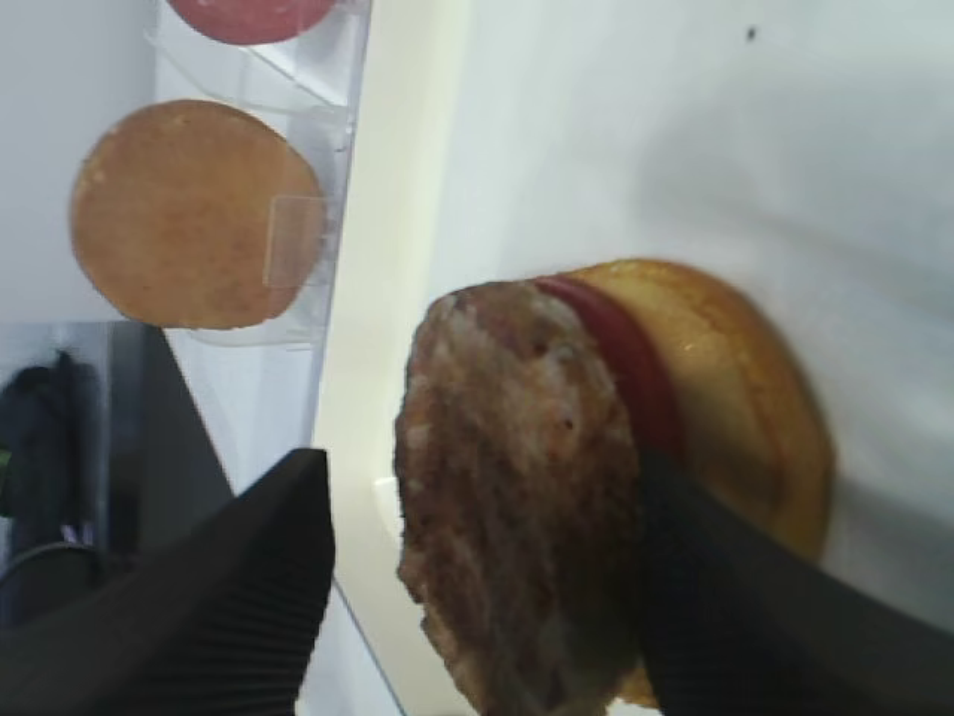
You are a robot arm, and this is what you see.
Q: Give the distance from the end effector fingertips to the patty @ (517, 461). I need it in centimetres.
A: 0.8 cm
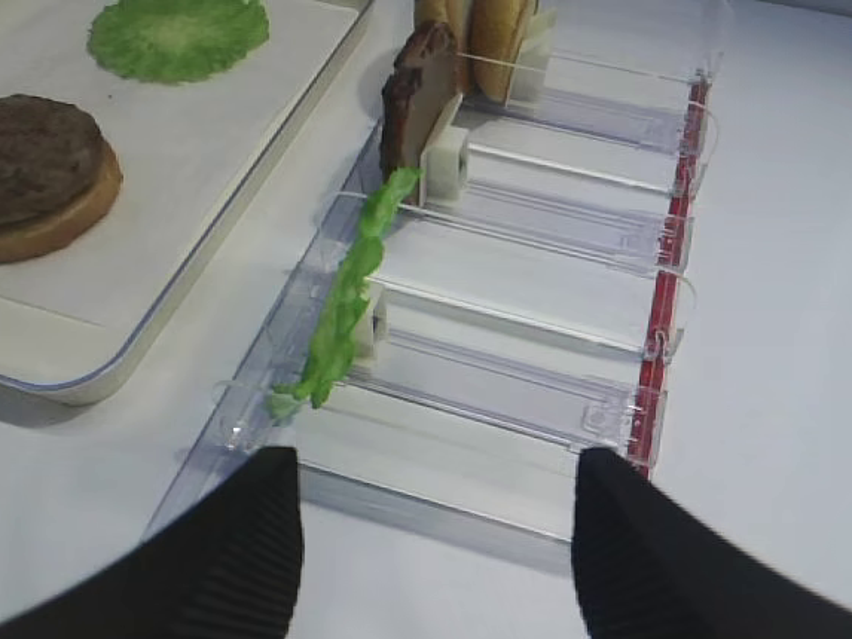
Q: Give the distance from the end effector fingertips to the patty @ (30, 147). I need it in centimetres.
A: 34.3 cm
